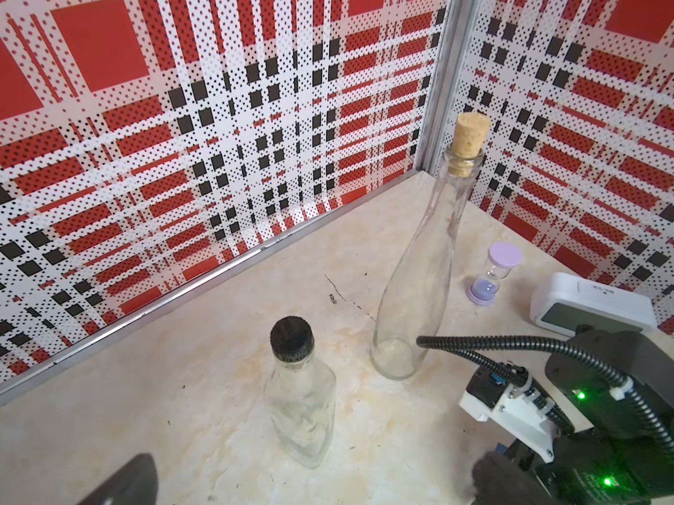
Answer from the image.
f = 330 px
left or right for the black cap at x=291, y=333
left
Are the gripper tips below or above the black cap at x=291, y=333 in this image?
below
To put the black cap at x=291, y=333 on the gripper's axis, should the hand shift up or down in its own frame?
down
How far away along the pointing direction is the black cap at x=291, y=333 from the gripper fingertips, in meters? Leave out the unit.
0.12
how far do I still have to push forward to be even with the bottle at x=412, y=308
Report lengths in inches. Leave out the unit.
10
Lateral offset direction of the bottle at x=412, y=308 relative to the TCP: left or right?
right
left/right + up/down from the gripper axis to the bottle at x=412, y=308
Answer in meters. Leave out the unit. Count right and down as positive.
0.11, 0.09
